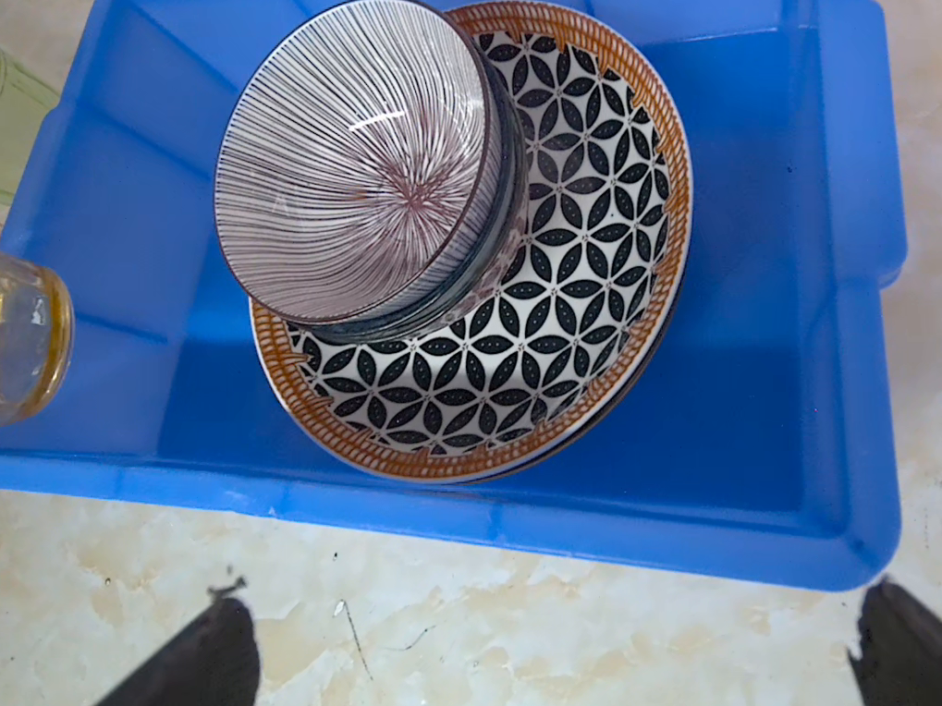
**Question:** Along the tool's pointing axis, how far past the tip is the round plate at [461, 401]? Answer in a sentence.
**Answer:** The round plate at [461, 401] is 150 mm ahead.

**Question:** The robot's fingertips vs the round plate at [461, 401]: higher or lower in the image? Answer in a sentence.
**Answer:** In the image, the robot's fingertips appear lower than the round plate at [461, 401].

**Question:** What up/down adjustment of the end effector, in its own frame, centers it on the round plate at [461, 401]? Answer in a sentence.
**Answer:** The gripper should go 78 mm down.

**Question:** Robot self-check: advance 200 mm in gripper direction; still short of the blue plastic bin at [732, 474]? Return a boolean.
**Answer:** False

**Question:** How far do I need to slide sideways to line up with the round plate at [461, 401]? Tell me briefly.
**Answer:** 37 mm left, approximately.

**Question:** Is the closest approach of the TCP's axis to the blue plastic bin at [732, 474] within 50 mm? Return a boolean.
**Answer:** False

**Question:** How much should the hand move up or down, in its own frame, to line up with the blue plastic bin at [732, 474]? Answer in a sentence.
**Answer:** It's 96 mm down.

